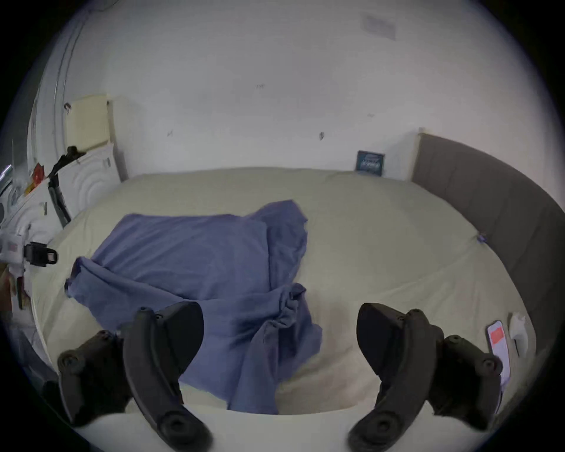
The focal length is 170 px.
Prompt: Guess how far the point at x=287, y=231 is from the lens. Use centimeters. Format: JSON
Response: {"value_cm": 34.6}

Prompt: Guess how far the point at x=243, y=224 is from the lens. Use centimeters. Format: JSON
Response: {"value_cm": 35.7}

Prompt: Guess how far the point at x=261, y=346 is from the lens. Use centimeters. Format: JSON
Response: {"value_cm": 15.8}

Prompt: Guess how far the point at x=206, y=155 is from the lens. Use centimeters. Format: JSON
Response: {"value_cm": 92.7}

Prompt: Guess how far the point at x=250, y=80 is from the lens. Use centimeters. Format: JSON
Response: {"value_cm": 66.7}

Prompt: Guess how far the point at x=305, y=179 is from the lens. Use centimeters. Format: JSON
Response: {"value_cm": 70.3}

